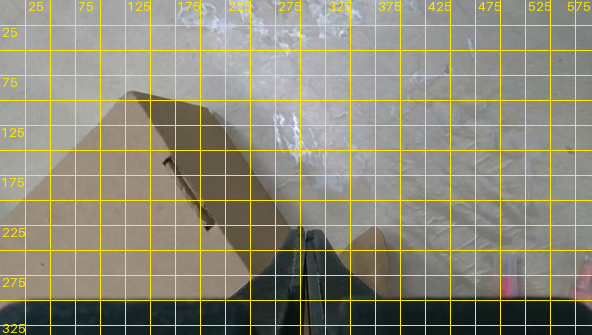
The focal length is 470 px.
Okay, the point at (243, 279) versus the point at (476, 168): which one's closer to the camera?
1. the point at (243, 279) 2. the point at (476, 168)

1

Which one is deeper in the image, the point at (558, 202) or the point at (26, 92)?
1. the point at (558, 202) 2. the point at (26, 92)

2

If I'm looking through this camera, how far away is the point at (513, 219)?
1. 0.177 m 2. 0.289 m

1

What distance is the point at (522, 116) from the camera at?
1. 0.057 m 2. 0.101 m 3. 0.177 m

3

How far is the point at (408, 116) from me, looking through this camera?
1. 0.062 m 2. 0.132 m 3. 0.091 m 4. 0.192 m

4

